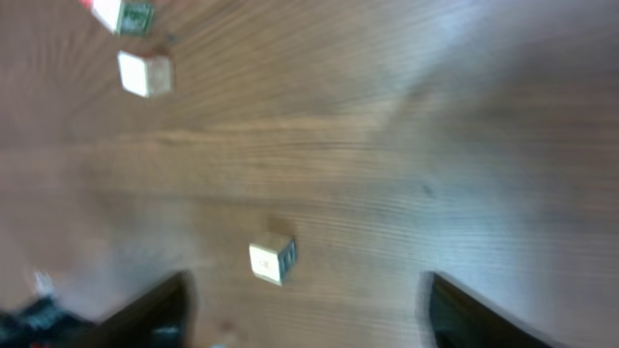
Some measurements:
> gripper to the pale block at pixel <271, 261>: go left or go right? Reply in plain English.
Should be left.
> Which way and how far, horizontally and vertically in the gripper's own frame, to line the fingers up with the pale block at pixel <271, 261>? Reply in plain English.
Move the gripper 3.1 centimetres to the left and 11.1 centimetres down.
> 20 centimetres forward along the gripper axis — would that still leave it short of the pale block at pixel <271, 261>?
No.
